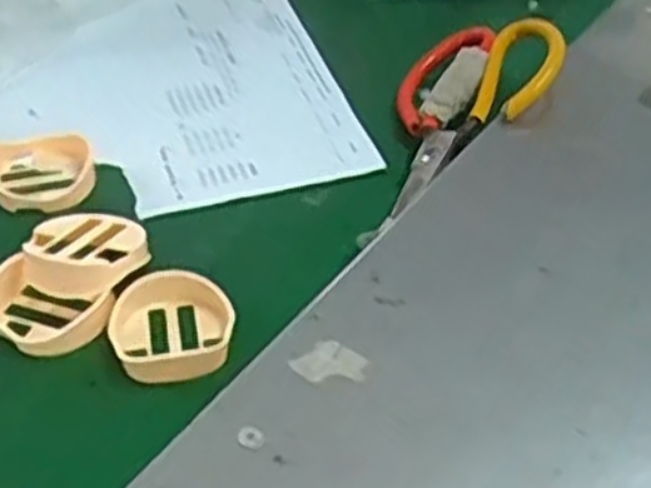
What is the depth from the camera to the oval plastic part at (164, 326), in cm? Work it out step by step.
Opposite edges: (107, 325), (235, 325)
Real size across the view ≈ 6.2 cm
Size in pixels = 235 − 107 = 128 px
Focal length ≈ 940 px
Distance from the camera = focal length × real size / size in pixels = 940 × 6.2 / 128 = 45.5 cm
